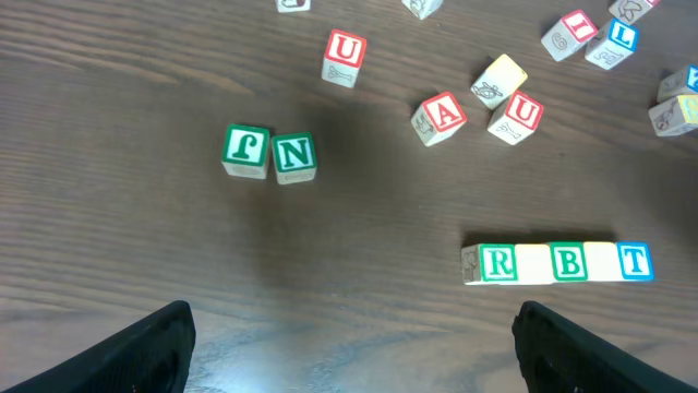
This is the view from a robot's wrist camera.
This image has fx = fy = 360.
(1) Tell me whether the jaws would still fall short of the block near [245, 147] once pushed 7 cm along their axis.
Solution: Yes
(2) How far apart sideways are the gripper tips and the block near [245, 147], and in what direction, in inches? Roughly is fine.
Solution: Left: 3 in
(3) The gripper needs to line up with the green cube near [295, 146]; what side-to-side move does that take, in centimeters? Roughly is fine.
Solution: Left: 4 cm
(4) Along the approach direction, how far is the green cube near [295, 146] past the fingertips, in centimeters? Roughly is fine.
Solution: Approximately 18 cm
